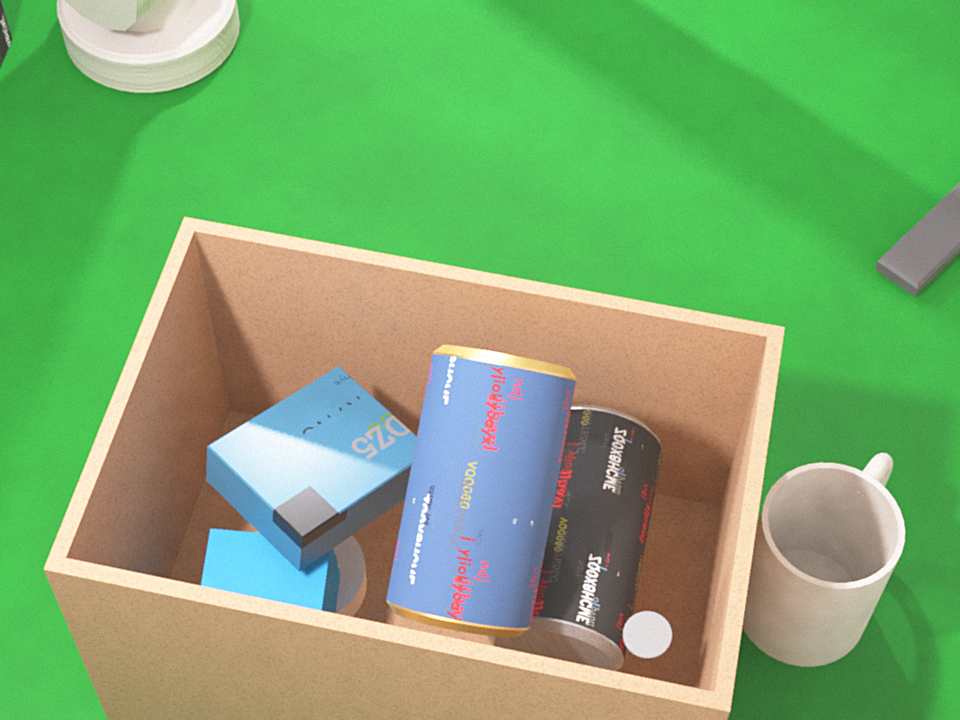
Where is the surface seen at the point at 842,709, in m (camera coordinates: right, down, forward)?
(0.189, 0.183, 0.894)

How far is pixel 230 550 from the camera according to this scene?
84.5 cm

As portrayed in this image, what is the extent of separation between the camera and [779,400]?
1000 mm

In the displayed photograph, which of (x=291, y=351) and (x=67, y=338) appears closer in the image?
(x=291, y=351)

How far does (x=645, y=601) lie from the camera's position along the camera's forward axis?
3.029ft

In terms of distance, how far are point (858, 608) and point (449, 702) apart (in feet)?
0.73

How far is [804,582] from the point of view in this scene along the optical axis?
2.738ft

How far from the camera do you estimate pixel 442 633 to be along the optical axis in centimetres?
91.1

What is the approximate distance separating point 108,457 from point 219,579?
0.10 m

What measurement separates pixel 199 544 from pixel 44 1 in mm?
441

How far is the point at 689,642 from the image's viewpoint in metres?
0.91

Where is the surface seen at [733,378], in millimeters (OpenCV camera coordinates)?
(126, 9, 852)

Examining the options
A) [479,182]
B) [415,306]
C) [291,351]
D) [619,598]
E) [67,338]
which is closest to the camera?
[619,598]

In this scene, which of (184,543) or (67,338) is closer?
(184,543)

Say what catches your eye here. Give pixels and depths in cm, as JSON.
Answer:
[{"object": "mug", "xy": [823, 544], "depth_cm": 93.1}]

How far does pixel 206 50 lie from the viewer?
3.652 feet

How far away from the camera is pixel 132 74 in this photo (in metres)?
1.11

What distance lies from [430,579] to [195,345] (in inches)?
8.62
